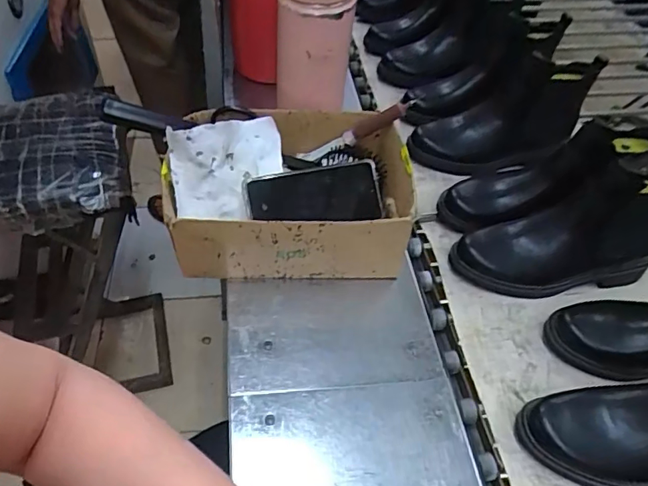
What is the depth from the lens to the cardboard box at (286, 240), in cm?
62.9
